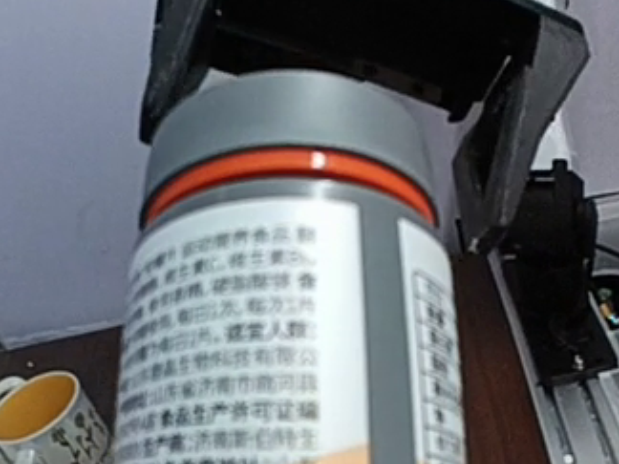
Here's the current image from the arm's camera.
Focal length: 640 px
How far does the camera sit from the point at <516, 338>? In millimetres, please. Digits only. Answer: 560
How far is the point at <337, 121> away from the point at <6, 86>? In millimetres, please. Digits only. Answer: 775
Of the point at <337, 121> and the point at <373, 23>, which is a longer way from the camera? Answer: point at <373, 23>
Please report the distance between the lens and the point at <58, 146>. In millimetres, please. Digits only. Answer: 774
